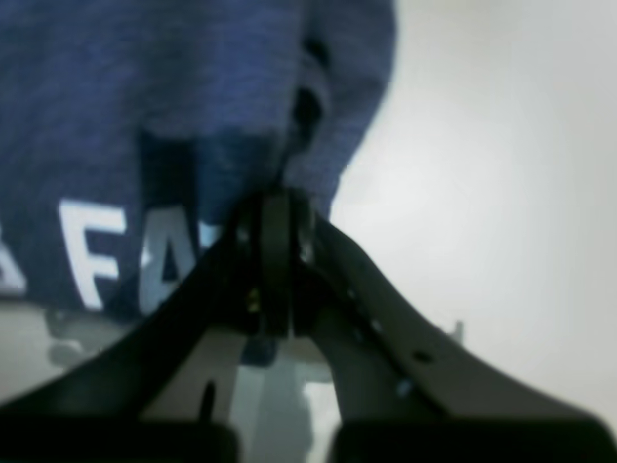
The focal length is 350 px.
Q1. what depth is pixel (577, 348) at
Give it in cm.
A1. 14.5 cm

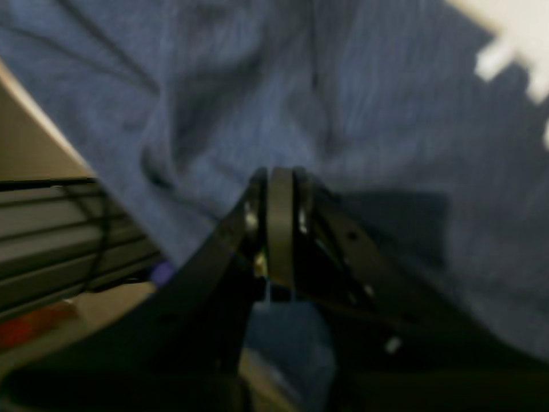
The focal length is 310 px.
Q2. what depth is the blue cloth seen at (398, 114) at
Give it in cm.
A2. 10.9 cm

